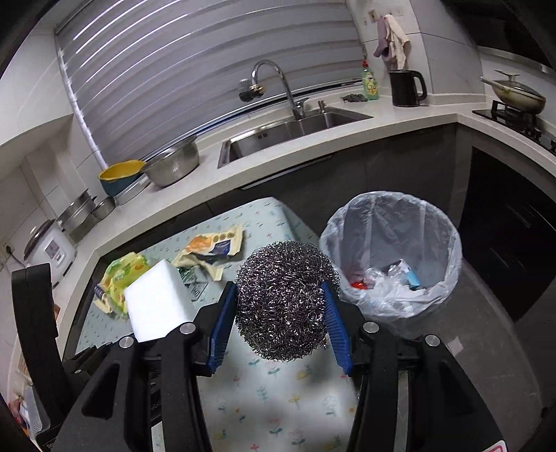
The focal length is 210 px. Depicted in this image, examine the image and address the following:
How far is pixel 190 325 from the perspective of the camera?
0.249ft

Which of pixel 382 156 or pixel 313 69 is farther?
pixel 313 69

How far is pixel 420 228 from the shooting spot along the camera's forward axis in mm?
373

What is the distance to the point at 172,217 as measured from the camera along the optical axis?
59.6cm

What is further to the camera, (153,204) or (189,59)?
(189,59)

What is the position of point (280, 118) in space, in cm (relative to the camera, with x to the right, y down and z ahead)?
(0.7, -59.6, 100.3)

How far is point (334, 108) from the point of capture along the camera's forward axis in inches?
35.43

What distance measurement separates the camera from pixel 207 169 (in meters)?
0.70

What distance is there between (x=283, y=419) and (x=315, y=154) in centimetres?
59.6

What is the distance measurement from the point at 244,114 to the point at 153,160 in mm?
525

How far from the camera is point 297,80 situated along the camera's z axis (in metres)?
0.94

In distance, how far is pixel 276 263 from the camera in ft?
0.43

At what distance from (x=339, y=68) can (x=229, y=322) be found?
4.364ft

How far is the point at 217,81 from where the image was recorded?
0.86m

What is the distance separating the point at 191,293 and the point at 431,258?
479mm

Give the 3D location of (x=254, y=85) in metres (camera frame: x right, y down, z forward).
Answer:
(-0.092, -0.551, 0.660)

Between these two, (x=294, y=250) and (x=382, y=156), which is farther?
(x=382, y=156)
